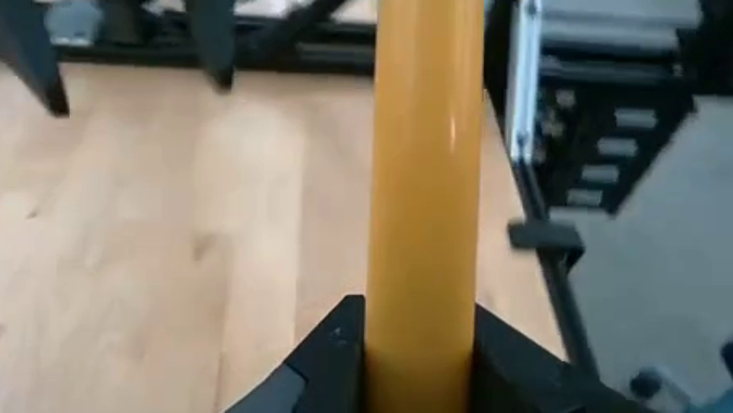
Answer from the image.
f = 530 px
How far is the surface at (x=449, y=381) from the surface at (x=714, y=290)? A rough figure will do. Reply in plain English.
About 57 inches apart.
How far is the surface at (x=439, y=313) from the surface at (x=233, y=255)? A rough figure will do. Reply in plain English.
About 12 inches apart.
How far is the surface at (x=154, y=91) from the surface at (x=507, y=407)? A rough figure will do. Reply in plain English.
About 19 inches apart.
The surface at (x=154, y=91) is it farther from camera than the surface at (x=507, y=407)? Write 1 for yes and 0 for no.
1
Next: the surface at (x=714, y=290) or the surface at (x=439, y=313), which is closer to the camera? Reply in plain English.
The surface at (x=439, y=313) is the nearer one.
